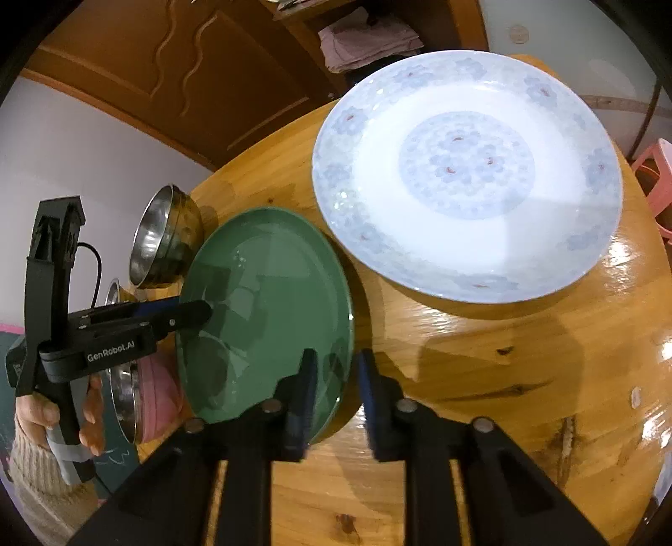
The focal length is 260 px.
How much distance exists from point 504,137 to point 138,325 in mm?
247

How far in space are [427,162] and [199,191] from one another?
272mm

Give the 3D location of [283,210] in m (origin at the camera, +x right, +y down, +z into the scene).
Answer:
(-0.034, -0.051, 0.159)

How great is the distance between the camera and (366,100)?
143 millimetres

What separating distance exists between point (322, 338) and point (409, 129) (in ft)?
0.473

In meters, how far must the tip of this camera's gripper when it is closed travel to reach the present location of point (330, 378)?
0.012

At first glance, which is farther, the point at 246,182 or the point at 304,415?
the point at 246,182

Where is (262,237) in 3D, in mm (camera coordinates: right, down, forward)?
(-54, -38, 181)

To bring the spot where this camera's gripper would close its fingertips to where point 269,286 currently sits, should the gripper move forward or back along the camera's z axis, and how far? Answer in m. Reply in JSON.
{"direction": "forward", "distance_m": 0.041}

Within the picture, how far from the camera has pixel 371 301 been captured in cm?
14.3

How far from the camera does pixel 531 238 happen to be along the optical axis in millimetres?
97

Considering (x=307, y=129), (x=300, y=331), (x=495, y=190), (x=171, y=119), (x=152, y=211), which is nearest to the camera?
(x=495, y=190)

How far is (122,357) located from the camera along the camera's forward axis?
104 mm

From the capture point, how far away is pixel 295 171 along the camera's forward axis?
0.194 metres

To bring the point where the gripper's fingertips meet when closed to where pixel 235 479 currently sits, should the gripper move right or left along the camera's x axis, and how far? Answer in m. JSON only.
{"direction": "left", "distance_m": 0.025}

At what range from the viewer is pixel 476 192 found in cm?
11.7

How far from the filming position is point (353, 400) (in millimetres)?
137

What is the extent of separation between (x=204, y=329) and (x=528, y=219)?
24.1 cm

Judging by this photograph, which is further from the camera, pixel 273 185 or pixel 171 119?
pixel 171 119

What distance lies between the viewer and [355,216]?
0.130 metres

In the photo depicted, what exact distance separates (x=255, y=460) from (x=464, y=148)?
17.5cm

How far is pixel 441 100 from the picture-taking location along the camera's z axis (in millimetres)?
131

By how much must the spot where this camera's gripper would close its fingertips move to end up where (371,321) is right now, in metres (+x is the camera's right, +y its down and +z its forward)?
(0.018, -0.019, 0.012)

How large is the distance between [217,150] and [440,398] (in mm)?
1513

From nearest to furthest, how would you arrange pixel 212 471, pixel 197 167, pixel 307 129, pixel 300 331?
pixel 212 471 < pixel 300 331 < pixel 307 129 < pixel 197 167

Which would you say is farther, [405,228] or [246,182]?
[246,182]

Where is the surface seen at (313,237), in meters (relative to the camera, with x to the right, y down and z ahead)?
(-0.013, -0.030, 0.146)
